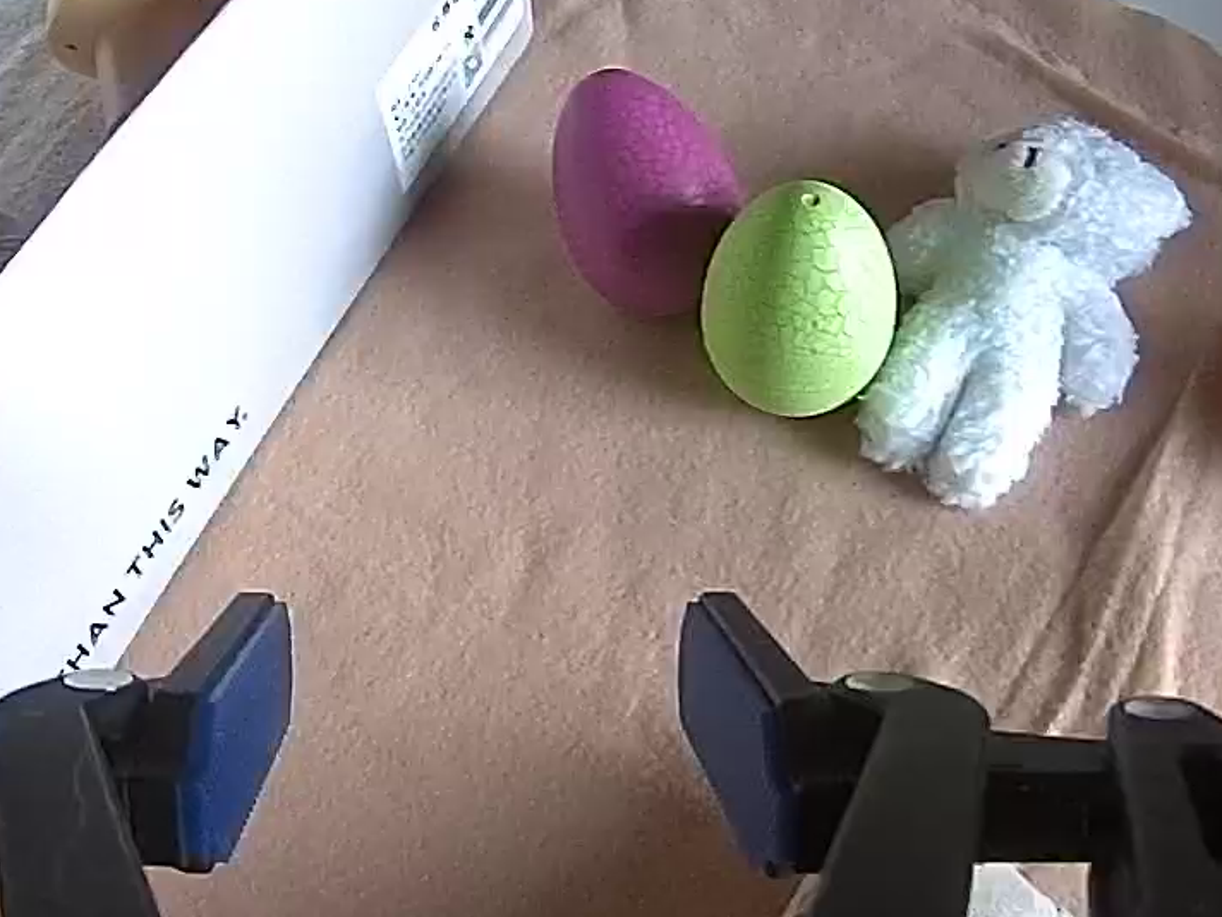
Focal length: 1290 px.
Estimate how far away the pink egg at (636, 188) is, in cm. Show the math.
Physical size ≈ 5.5 cm
Edges: (593, 289), (676, 99)
Size in pixels = sqrt((676 - 593)^2 + (289 - 99)^2) = 207 px
Depth = focal length * physical size / size in pixels = 1290 * 5.5 / 207 = 34.3 cm
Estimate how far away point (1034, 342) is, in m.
0.310
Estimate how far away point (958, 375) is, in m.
0.312
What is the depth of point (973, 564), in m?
0.300
